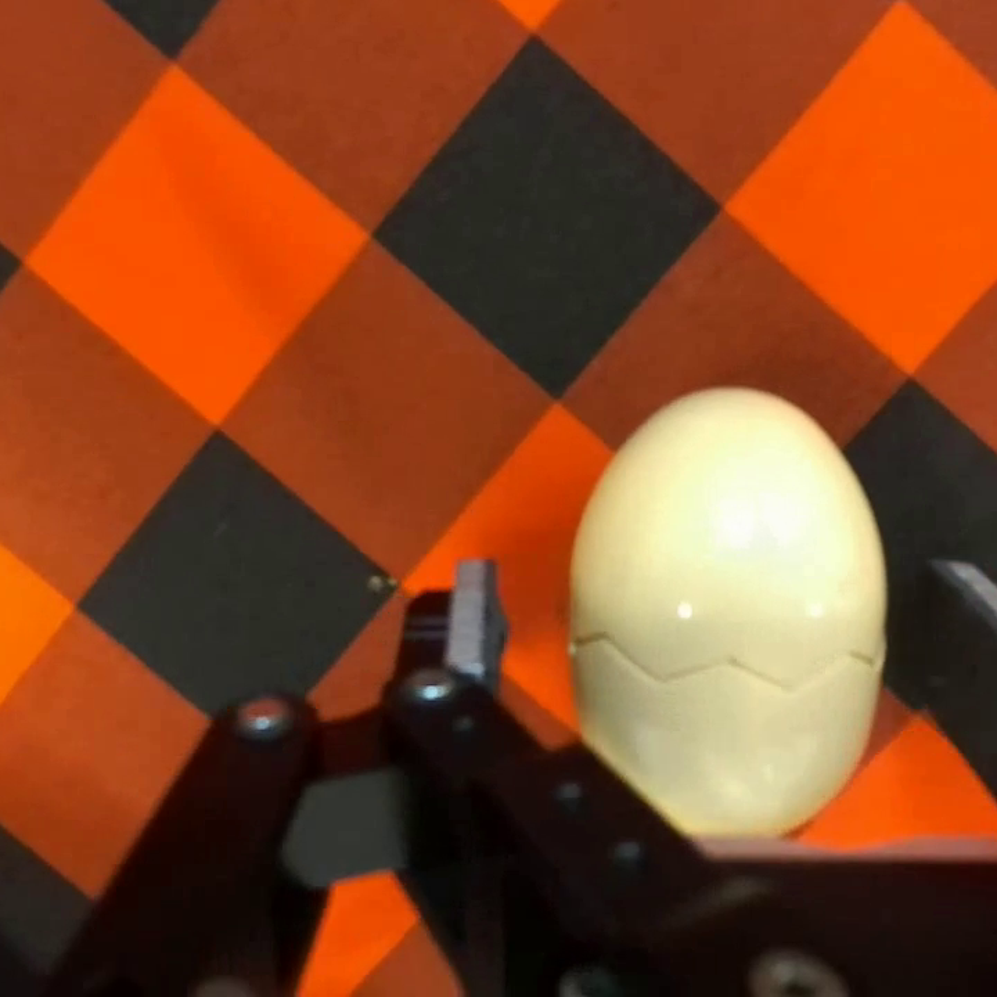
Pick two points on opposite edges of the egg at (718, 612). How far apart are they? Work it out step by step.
Actual size ~ 4.1 cm
Endpoints: (569, 609), (884, 616)
Apparent size = sqrt((884 - 569)**2 + (616 - 609)**2) = 315 px
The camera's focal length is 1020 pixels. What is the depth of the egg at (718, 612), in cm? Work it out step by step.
Distance from the camera = focal length * actual size / apparent size = 1020 * 4.1 / 315 = 13.3 cm
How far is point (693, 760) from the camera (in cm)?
13.1
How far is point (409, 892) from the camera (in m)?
0.12
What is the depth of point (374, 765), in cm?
11.5
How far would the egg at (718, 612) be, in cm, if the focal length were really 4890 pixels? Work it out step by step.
Distance from the camera = focal length * actual size / apparent size = 4890 * 4.1 / 315 = 63.6 cm
